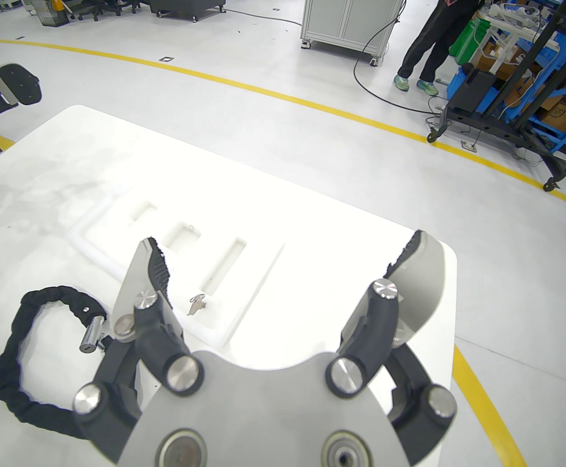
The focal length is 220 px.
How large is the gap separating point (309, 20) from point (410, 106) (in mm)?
1473

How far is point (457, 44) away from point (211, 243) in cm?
481.5

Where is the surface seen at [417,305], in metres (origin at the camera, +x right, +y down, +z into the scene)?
(0.052, 0.028, 0.085)

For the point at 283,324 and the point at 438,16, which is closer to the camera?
the point at 283,324

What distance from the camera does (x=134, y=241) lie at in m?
0.319

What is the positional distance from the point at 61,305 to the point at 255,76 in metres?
2.226

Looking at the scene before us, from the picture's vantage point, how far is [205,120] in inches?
57.81

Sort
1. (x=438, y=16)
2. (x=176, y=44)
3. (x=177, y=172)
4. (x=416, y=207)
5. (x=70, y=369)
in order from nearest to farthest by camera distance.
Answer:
(x=70, y=369), (x=177, y=172), (x=416, y=207), (x=438, y=16), (x=176, y=44)

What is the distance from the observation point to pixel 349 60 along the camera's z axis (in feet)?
7.865

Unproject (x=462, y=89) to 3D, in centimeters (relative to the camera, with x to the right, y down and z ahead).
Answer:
(135.2, -108.1, 154.7)

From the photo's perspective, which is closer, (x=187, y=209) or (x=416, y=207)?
(x=187, y=209)

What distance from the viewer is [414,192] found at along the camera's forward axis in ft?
4.446

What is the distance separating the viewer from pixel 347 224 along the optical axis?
41.7 cm

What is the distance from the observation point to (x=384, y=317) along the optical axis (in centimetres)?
7.7

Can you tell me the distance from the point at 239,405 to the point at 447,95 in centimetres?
313.7

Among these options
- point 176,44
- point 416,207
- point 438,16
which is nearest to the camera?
point 416,207

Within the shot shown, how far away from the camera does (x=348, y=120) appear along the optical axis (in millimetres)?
1685

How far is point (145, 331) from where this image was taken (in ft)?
0.233

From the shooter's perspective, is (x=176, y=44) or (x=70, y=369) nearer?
(x=70, y=369)

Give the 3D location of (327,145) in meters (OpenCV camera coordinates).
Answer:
(0.288, -0.608, 1.486)

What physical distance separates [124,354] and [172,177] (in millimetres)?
378

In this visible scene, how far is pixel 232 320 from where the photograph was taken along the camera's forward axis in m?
0.286

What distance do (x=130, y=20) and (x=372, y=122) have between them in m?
3.536
